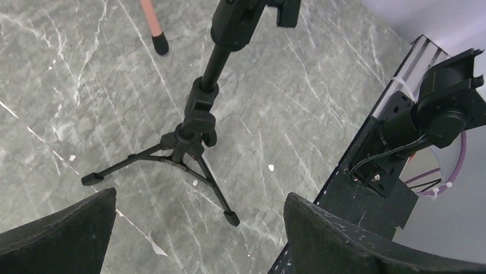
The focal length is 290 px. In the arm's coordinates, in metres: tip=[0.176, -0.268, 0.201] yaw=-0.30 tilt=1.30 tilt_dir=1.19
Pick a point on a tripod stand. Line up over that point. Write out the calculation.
Tripod stand: pixel (238, 13)
Going straight down, the gripper lands at: (159, 242)
Offset right in the picture ≈ 0.007 m
Offset up in the picture ≈ 0.080 m
Picture right, in the arm's axes = (cos(yaw), sin(yaw)) = (cos(-0.30), sin(-0.30)) = (0.955, -0.296)
Picture up, in the arm's axes = (-sin(yaw), cos(yaw)) = (0.296, 0.955)
Move = offset right × picture right + offset up × picture up = 0.007 × (0.955, -0.296) + 0.080 × (0.296, 0.955) = (0.030, 0.074) m
Goal = tip + move = (0.176, -0.268) + (0.030, 0.074) = (0.206, -0.194) m
Length of the move = √(0.030² + 0.074²) = 0.080 m
Already lined up (within 0.02 m)? 0.080 ≥ 0.02, so no
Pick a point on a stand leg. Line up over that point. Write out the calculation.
Stand leg: pixel (230, 215)
Going straight down, the gripper lands at: (159, 242)
Offset right in the picture ≈ 0.076 m
Offset up in the picture ≈ 0.032 m
Picture right, in the arm's axes = (cos(yaw), sin(yaw)) = (cos(-0.30), sin(-0.30)) = (0.955, -0.296)
Picture up, in the arm's axes = (-sin(yaw), cos(yaw)) = (0.296, 0.955)
Move = offset right × picture right + offset up × picture up = 0.076 × (0.955, -0.296) + 0.032 × (0.296, 0.955) = (0.082, 0.008) m
Goal = tip + move = (0.176, -0.268) + (0.082, 0.008) = (0.258, -0.260) m
Length of the move = √(0.082² + 0.008²) = 0.082 m
Already lined up (within 0.02 m)? 0.082 ≥ 0.02, so no
